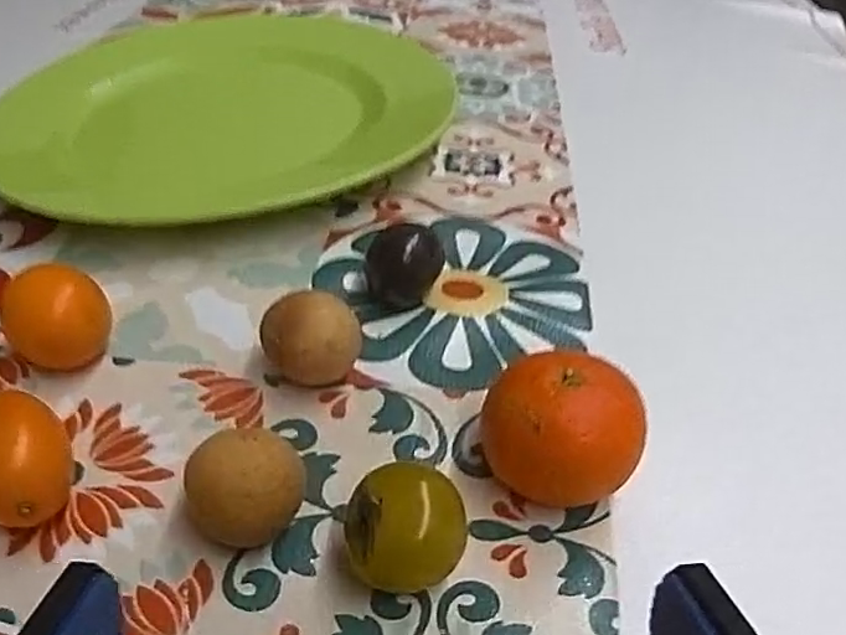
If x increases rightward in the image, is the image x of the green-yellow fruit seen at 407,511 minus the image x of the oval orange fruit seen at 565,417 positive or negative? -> Negative
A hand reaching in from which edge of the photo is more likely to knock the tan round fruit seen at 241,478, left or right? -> Left
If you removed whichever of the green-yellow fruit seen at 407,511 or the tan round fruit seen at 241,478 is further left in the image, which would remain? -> The green-yellow fruit
